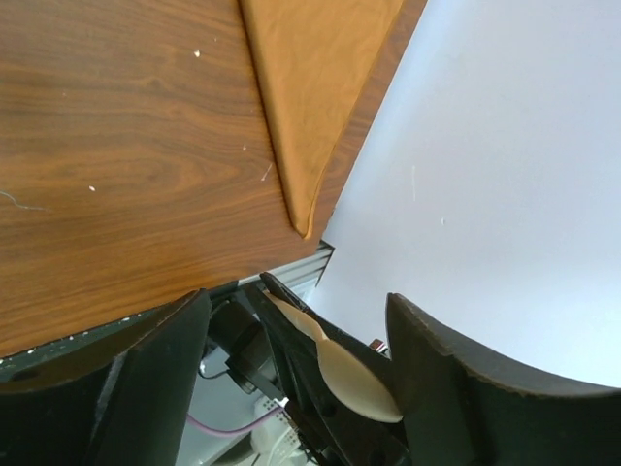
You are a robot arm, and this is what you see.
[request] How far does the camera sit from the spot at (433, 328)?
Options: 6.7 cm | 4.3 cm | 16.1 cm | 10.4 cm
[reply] 10.4 cm
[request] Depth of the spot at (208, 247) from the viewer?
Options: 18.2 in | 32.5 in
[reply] 18.2 in
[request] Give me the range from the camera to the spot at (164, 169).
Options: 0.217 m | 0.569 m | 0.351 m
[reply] 0.351 m
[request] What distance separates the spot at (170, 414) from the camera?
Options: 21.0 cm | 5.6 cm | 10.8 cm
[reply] 10.8 cm
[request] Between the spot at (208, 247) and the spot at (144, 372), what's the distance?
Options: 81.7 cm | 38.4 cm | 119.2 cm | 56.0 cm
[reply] 38.4 cm
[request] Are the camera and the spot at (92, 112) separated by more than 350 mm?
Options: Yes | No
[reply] No
